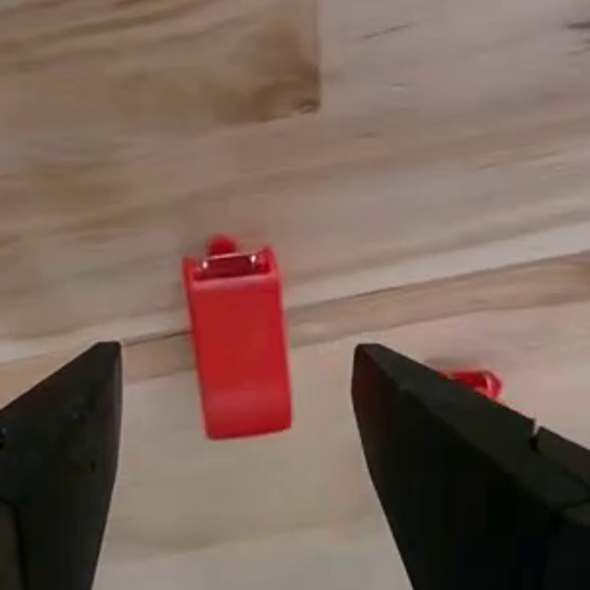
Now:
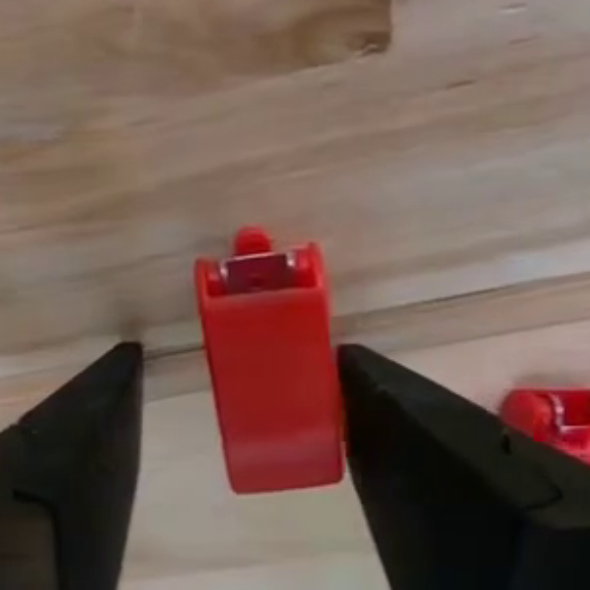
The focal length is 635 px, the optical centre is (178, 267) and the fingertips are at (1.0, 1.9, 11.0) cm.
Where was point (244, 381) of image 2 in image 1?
[220, 344]
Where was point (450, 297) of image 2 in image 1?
[366, 293]
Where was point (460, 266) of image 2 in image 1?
[372, 269]
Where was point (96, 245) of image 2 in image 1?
[110, 246]
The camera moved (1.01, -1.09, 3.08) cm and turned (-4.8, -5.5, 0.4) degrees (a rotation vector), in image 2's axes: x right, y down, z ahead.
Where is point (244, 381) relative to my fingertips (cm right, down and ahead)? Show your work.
Same point in image 1: (220, 344)
Lens distortion: small
With the camera's turn undone = (220, 344) rotated by (4.8, 5.5, -0.4) degrees = (282, 290)
Shift in y = 290 - 381 = -91 px
Pixels from centre = 290 - 267 = 23 px
Depth = (focal length * move down - pixels from centre * move ahead) / shift = (635 * (-1.09) - 23 * 3.08) / (-91) = (-692.15 - 70.84) / (-91) = -762.99 / (-91) = 8.4 cm
Right of the camera = (x - centre x) * depth / focal length = (244 - 178) * 8.4 / 635 = 0.9 cm
Down from the camera = (y - centre y) * depth / focal length = (381 - 267) * 8.4 / 635 = 1.5 cm
From the fingertips = (right, down, depth) - fingertips = (0.9, 1.5, 8.4) - (1.0, 1.9, 11.0) = (-0.1, -0.4, -2.6) cm
Between the fingers? maybe
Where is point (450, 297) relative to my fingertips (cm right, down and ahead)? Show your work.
Same point in image 1: (366, 293)
Lens distortion: small
With the camera's turn undone = (366, 293) rotated by (4.8, 5.5, -0.4) degrees = (435, 238)
Shift in y = 238 - 297 = -59 px
Pixels from centre = 238 - 267 = -29 px
Depth = (focal length * move down - pixels from centre * move ahead) / shift = (635 * (-1.09) - (-29) * 3.08) / (-59) = (-692.15 - (-89.32)) / (-59) = -602.83 / (-59) = 10.2 cm
Right of the camera = (x - centre x) * depth / focal length = (450 - 178) * 10.2 / 635 = 4.4 cm
Down from the camera = (y - centre y) * depth / focal length = (297 - 267) * 10.2 / 635 = 0.5 cm
From the fingertips = (right, down, depth) - fingertips = (4.4, 0.5, 10.2) - (1.0, 1.9, 11.0) = (3.4, -1.4, -0.8) cm
Between the fingers? maybe
